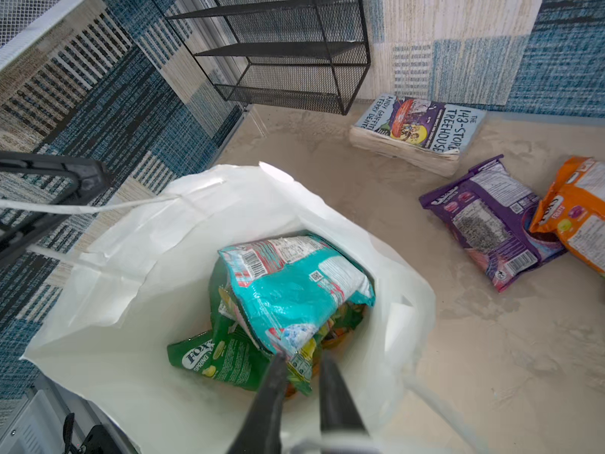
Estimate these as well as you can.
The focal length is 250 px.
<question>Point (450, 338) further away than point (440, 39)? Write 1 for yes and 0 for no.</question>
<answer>0</answer>
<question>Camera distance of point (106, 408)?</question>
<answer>140 mm from the camera.</answer>
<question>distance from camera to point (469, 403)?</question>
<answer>It's 293 mm away.</answer>
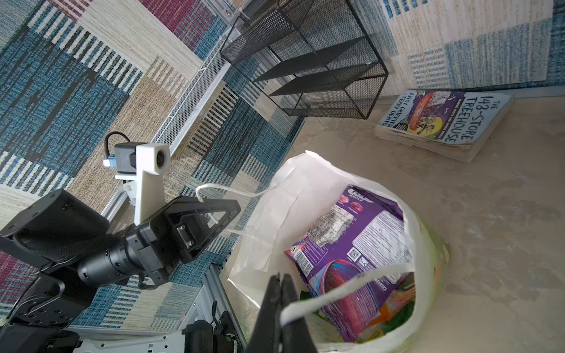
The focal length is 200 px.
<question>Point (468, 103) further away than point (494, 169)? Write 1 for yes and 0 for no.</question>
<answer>1</answer>
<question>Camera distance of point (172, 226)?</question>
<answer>226 mm from the camera.</answer>
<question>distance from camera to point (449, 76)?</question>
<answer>It's 431 mm away.</answer>
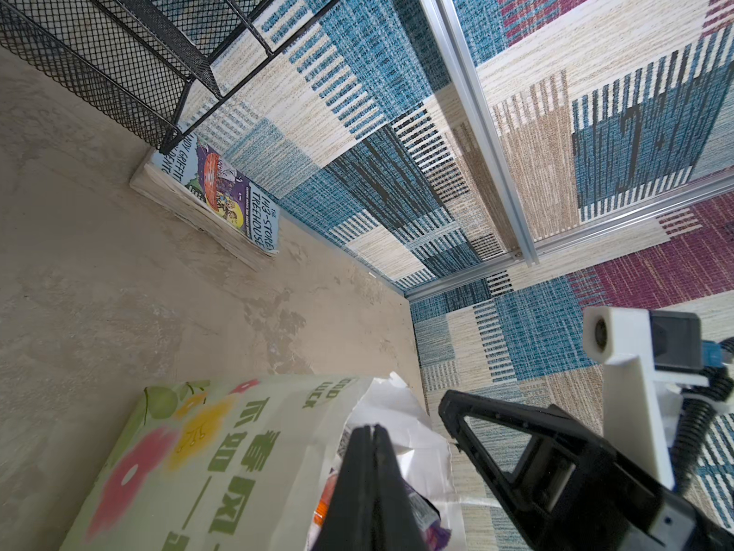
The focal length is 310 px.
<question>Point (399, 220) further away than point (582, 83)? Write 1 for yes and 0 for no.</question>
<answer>1</answer>
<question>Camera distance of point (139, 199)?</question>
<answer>375 mm from the camera.</answer>
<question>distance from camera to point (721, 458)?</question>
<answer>It's 565 mm away.</answer>
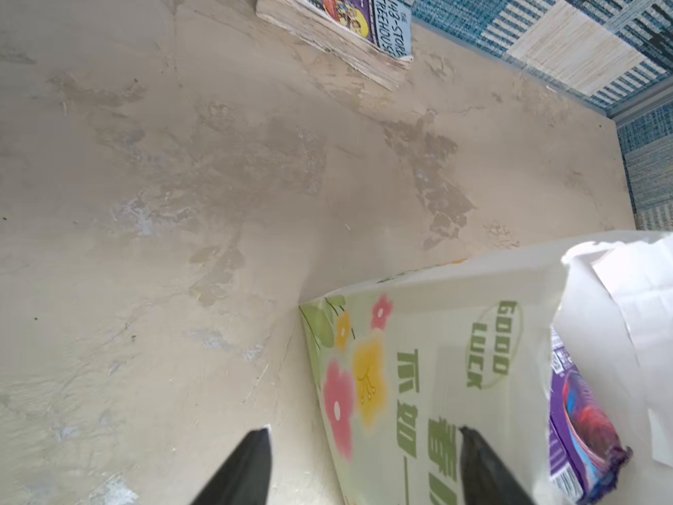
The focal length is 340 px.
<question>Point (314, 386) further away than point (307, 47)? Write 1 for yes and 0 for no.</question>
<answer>0</answer>
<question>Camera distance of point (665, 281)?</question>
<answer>209 mm from the camera.</answer>
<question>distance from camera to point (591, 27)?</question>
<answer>It's 563 mm away.</answer>
